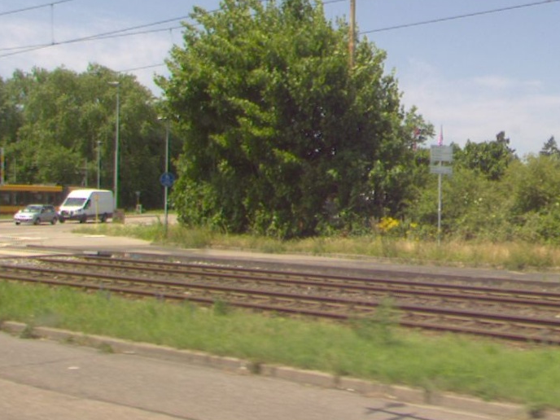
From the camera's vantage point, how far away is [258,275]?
1918 centimetres

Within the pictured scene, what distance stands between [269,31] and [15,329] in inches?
875

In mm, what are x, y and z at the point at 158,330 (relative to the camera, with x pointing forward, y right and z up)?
(10049, -1395, -1369)

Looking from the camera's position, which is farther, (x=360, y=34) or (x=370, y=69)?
(x=360, y=34)

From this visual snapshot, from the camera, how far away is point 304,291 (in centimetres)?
1679

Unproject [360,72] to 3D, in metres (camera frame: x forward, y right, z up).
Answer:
(30.11, 3.06, 4.99)

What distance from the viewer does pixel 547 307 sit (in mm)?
13489

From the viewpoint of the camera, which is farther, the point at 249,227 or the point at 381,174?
the point at 249,227

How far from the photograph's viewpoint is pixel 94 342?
32.8 feet

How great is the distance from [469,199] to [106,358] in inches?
796

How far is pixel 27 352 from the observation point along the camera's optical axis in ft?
31.0

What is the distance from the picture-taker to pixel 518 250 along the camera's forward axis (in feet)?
76.2

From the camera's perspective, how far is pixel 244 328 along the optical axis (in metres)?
9.86

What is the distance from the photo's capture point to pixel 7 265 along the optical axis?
23661 mm

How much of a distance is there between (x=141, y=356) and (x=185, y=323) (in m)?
1.21

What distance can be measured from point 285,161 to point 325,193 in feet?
6.39

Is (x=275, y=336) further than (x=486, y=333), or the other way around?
(x=486, y=333)

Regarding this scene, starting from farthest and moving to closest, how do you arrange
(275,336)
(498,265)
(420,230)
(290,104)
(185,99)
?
(185,99) > (290,104) > (420,230) > (498,265) > (275,336)

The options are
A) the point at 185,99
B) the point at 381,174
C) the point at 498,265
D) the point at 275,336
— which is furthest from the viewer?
the point at 185,99

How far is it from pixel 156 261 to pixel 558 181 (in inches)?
489

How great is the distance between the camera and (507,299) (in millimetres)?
14089

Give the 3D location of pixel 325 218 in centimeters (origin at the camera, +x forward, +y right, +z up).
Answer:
(3099, 180, -33)

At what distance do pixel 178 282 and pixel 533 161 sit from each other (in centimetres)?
1304
